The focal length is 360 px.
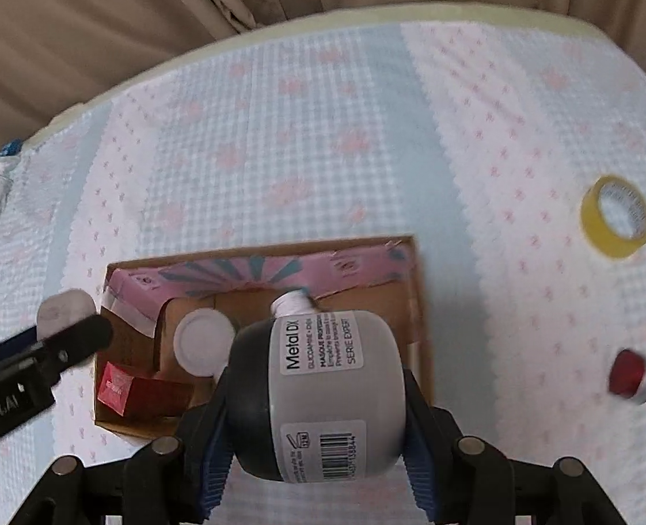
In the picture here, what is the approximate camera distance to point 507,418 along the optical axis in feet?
0.871

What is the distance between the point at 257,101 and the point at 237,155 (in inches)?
3.67

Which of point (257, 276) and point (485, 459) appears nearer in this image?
point (485, 459)

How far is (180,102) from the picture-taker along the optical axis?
19.05 inches

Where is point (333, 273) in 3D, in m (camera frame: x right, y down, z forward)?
(0.008, 0.009, 0.295)

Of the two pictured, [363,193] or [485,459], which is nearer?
[485,459]

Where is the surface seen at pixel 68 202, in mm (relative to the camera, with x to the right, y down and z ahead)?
(-417, -107, 468)

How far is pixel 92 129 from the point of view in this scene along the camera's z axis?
1.724ft

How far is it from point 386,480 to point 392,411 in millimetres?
238

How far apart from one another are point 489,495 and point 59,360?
0.572 ft

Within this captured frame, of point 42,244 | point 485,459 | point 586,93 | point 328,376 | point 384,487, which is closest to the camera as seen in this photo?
point 485,459

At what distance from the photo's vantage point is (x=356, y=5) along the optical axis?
53.9 cm

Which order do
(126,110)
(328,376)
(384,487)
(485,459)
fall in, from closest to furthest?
(485,459), (328,376), (384,487), (126,110)

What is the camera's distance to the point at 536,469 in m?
0.063

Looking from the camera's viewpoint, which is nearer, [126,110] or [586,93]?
[586,93]

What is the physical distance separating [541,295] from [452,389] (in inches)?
5.03

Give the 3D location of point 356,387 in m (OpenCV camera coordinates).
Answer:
(0.009, 0.032, 0.088)

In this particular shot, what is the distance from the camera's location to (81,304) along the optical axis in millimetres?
161

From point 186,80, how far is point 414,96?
1.203 feet

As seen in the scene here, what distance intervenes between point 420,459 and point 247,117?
0.454 meters

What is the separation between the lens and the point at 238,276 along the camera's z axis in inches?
12.21

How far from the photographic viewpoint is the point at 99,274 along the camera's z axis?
0.400m

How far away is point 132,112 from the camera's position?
508mm
